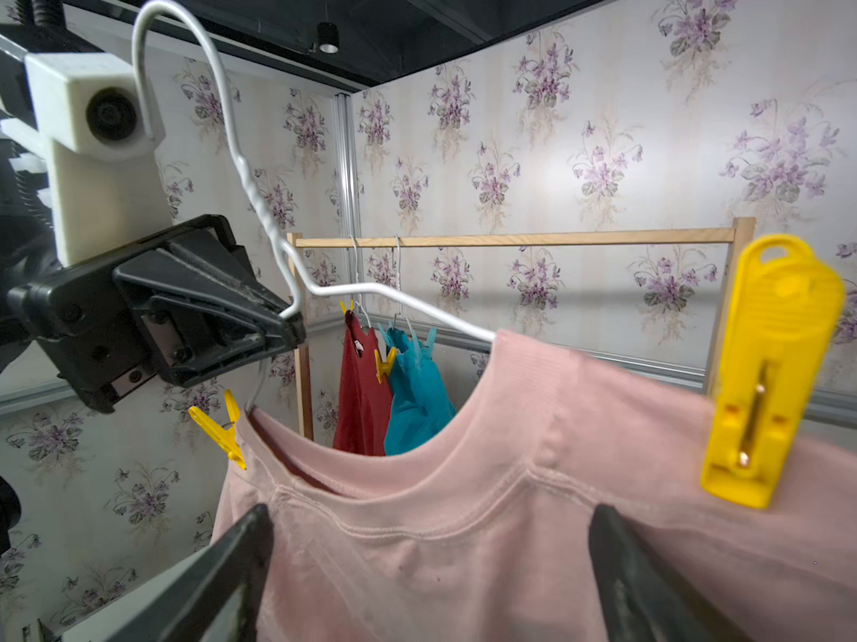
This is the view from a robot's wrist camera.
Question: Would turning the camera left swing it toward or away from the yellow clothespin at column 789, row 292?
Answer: away from

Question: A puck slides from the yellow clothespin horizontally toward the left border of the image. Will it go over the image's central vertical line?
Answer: yes

